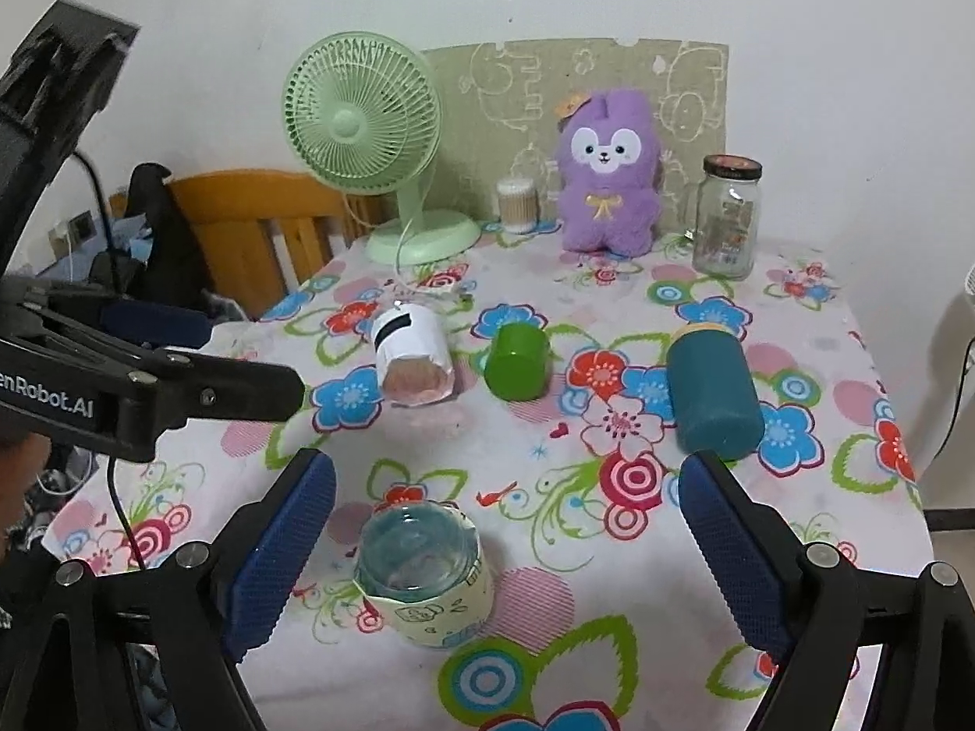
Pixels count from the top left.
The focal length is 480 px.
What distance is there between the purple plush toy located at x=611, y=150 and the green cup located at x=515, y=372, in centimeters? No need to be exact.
approx. 34 centimeters
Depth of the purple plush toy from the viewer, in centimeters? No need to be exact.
approx. 56 centimeters
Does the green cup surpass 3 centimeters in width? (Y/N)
Y
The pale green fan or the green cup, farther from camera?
the pale green fan
